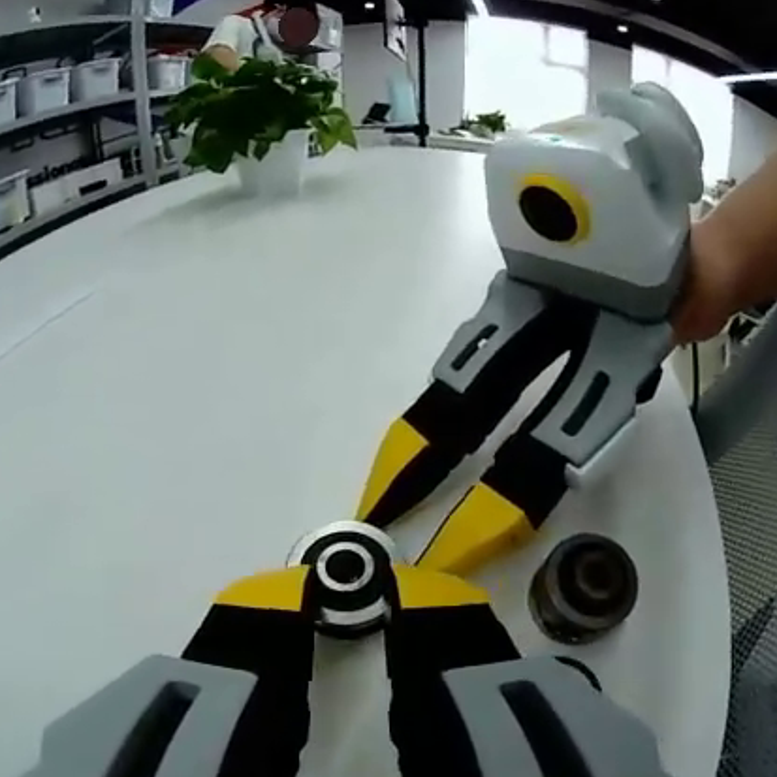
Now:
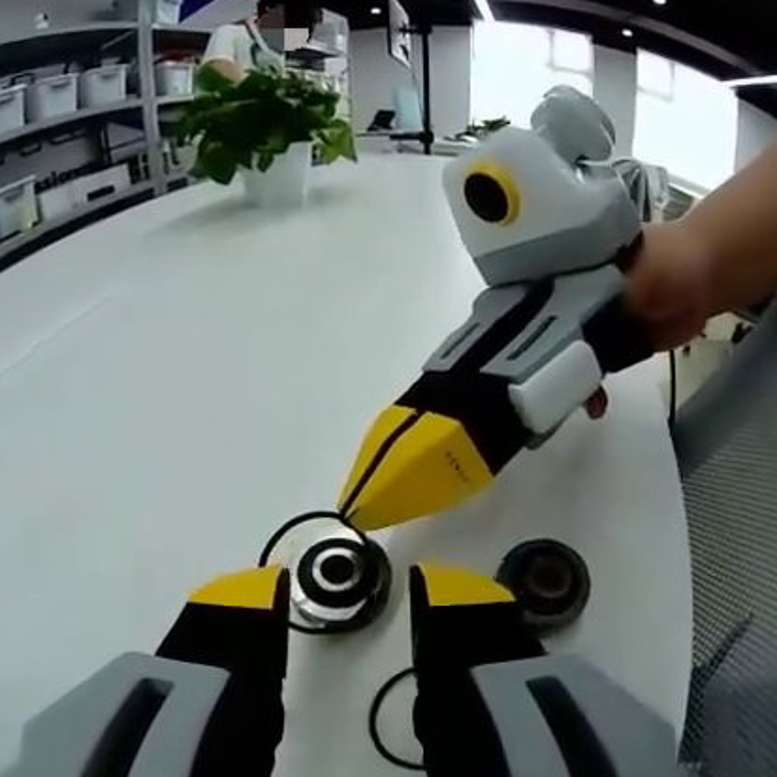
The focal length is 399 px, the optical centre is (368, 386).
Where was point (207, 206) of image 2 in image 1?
[202, 195]
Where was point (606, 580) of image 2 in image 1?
[650, 577]
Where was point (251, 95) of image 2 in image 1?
[248, 81]
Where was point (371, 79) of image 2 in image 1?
[366, 73]
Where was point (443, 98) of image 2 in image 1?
[437, 92]
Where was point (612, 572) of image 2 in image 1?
[657, 569]
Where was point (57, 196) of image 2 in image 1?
[49, 191]
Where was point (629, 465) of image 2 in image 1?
[658, 455]
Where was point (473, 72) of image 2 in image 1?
[467, 66]
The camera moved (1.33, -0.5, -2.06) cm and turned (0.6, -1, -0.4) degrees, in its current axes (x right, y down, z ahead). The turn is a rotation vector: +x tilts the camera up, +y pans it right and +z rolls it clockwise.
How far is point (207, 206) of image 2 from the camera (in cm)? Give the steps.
In image 1: (202, 195)
Lens distortion: too large to triangulate
Estimated depth ≈ 77.9 cm
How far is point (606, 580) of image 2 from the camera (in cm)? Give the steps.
In image 1: (650, 577)
Lens distortion: too large to triangulate
Estimated depth ≈ 14.8 cm
